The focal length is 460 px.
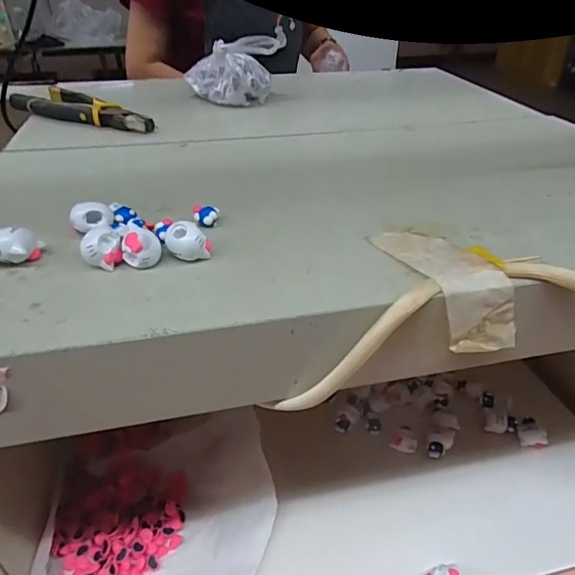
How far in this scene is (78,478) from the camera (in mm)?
440

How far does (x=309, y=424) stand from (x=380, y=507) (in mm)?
107

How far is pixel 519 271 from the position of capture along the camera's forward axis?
0.258m

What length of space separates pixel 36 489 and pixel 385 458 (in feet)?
1.079

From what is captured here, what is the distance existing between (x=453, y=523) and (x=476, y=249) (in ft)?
0.897

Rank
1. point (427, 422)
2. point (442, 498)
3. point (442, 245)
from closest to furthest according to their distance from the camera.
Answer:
point (442, 245) < point (442, 498) < point (427, 422)

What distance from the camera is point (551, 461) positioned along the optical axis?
445mm

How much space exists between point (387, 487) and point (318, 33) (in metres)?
1.205

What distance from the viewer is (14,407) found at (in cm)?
22.8

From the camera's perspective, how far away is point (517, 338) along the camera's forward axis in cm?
27.5

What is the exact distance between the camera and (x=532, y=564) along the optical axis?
1.269 ft

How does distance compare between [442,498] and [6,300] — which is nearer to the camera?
[6,300]

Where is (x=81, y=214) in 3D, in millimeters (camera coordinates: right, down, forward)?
(-130, -47, 294)

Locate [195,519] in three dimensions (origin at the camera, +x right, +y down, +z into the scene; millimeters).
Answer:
(-81, 204, 408)

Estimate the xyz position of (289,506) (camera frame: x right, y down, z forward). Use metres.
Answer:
(0.002, 0.195, 0.415)

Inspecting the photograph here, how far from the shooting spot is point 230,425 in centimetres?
46.7

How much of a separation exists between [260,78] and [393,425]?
1.511ft

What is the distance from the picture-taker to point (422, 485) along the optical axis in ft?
1.441

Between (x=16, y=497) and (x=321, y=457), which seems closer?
(x=16, y=497)

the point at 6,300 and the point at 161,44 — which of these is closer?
the point at 6,300

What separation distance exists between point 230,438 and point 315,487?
9.3 centimetres

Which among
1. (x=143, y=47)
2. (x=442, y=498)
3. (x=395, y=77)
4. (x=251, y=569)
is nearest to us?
(x=251, y=569)

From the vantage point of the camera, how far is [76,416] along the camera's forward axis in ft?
0.775
